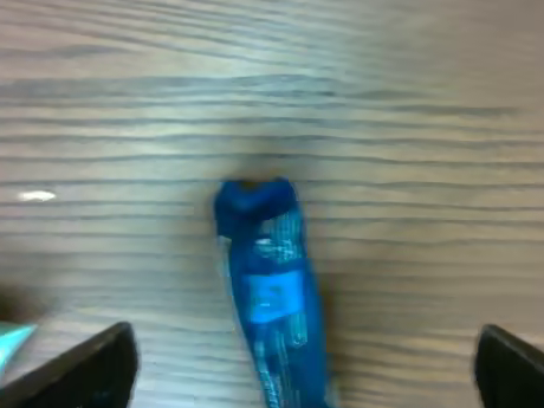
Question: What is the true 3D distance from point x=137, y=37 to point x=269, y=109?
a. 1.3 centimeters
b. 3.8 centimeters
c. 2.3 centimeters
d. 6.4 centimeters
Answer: d

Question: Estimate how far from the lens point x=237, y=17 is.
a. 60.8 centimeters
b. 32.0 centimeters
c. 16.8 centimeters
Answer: c

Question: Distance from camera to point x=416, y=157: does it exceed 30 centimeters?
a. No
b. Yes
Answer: a

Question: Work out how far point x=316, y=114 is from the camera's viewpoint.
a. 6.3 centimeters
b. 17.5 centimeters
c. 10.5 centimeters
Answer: b

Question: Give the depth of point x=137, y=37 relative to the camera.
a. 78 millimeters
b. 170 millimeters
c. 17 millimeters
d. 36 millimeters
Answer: b

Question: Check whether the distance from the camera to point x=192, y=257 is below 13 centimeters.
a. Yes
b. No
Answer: b

